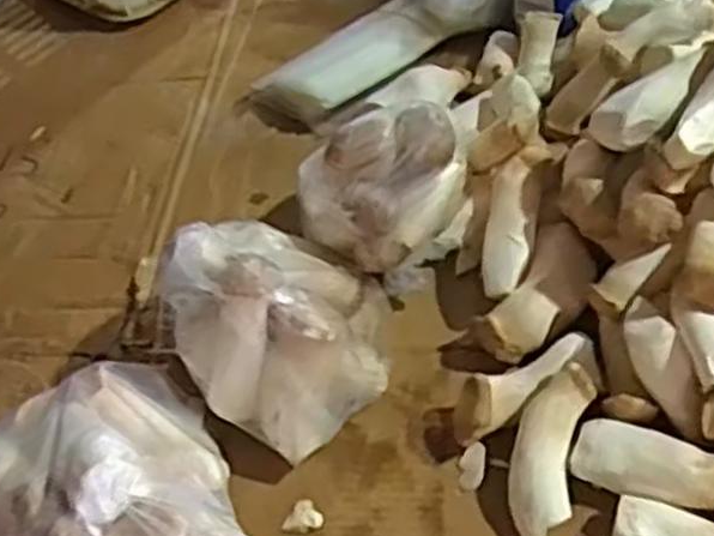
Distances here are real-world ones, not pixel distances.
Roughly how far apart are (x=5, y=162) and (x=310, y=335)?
408mm

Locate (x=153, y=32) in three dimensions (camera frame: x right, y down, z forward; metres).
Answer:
(-0.200, -0.236, 0.949)

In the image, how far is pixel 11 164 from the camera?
2.786 feet

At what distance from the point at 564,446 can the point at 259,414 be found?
0.617 ft

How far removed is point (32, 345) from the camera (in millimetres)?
716

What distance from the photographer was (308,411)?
0.601m

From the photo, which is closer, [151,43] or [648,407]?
[648,407]

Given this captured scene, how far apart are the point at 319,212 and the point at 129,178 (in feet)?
0.793

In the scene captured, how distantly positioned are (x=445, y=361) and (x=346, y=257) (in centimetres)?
9.8

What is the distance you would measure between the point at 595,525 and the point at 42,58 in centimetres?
68.7

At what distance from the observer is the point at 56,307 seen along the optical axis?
0.736 meters

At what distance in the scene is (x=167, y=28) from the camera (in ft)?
3.106

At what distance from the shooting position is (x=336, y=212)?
24.81 inches

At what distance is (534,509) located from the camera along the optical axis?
0.558 meters

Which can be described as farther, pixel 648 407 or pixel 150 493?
pixel 648 407

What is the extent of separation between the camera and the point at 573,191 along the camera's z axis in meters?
0.623

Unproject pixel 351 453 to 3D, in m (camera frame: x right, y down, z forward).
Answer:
(-0.002, 0.117, 0.625)

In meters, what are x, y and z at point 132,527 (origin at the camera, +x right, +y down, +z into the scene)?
(-0.112, 0.129, 0.506)

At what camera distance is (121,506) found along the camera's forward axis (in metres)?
0.503

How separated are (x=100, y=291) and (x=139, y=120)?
0.627 feet

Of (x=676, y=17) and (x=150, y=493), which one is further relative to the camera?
(x=676, y=17)

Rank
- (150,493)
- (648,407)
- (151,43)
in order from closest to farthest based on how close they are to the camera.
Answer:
(150,493) → (648,407) → (151,43)

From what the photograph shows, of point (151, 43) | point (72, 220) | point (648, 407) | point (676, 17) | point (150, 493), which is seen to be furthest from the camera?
point (151, 43)
